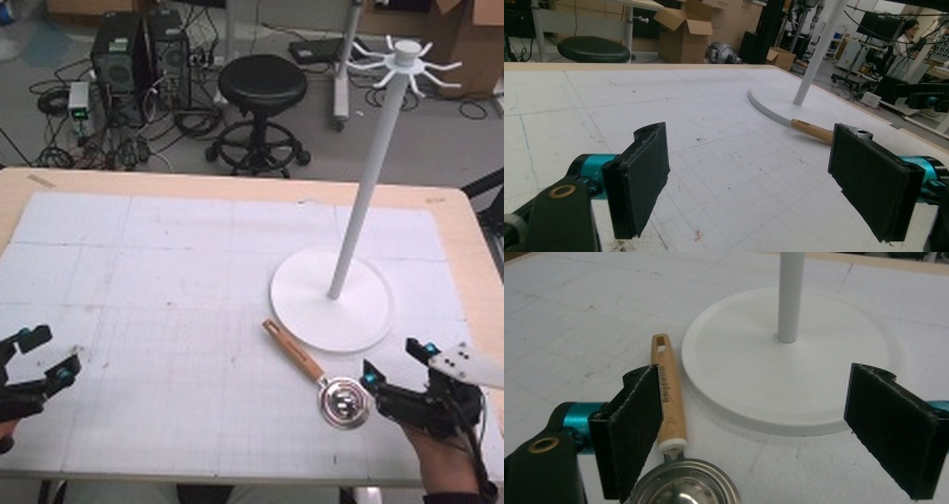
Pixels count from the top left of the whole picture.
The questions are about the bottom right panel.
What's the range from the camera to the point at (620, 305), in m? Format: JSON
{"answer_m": 0.359}
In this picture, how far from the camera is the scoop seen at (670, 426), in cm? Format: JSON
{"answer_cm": 19.1}
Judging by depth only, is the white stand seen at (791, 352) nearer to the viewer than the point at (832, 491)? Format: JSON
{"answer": false}
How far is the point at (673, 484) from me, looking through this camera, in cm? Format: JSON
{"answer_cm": 16.8}
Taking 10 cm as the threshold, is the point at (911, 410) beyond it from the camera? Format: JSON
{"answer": false}
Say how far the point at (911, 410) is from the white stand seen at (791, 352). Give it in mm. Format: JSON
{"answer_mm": 176}
